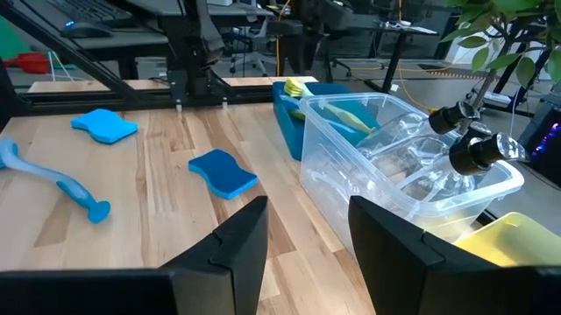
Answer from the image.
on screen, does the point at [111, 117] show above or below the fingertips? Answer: Above.
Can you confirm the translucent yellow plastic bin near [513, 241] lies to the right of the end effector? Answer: Yes.
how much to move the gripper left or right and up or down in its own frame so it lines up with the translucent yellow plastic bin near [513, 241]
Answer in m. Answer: Right 0.317 metres, down 0.202 metres.
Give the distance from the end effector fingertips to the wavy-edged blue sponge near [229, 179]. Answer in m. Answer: 0.367 metres.
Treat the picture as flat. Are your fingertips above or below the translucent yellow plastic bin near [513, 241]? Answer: Above.
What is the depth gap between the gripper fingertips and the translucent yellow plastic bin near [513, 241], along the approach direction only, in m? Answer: 0.242 metres.
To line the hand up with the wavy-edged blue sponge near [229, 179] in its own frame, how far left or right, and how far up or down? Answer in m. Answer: Left 0.104 metres, down 0.140 metres.
